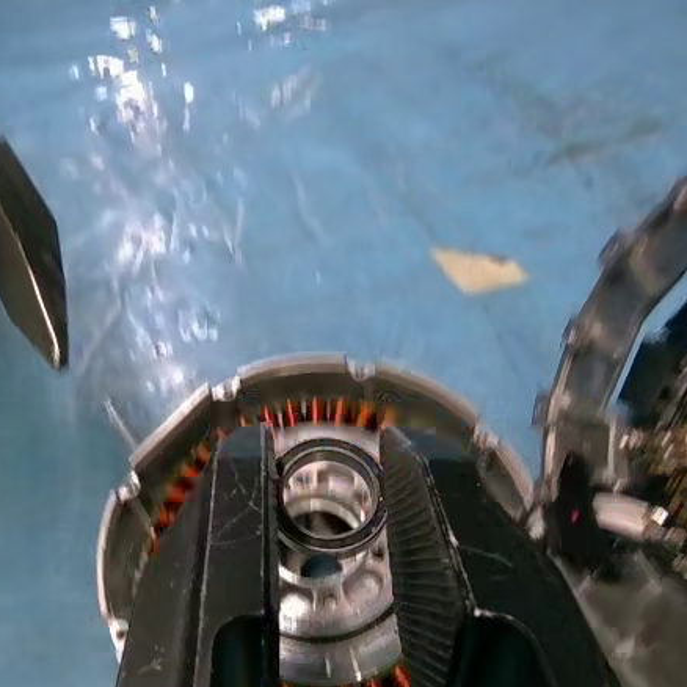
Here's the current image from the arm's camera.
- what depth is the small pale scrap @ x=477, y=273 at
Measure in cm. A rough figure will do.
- about 22 cm
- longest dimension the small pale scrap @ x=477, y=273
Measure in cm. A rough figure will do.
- about 3 cm
